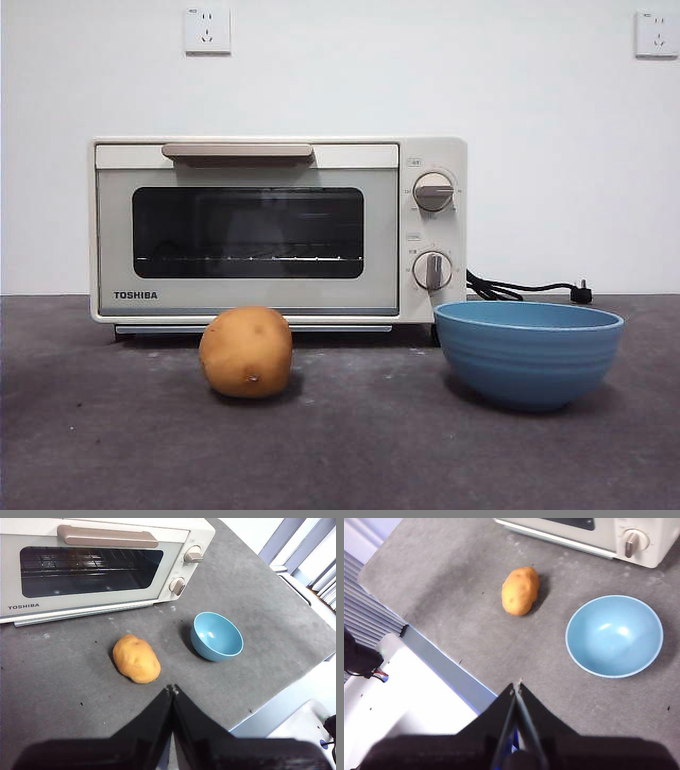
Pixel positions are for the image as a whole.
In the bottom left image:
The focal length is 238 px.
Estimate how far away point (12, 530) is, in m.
0.267
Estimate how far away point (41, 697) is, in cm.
34.5
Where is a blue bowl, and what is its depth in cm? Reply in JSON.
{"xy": [216, 636], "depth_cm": 56.2}
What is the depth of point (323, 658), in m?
0.725
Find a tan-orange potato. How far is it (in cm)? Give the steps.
Position in the image: (137, 658)
Edges: (121, 637), (150, 681)
Apparent size = √((150 − 121)² + (681 − 637)²) = 53 px
Real size ≈ 9.3 cm
Distance = focal length × real size ÷ apparent size = 238 × 9.3 ÷ 53 = 41.8 cm
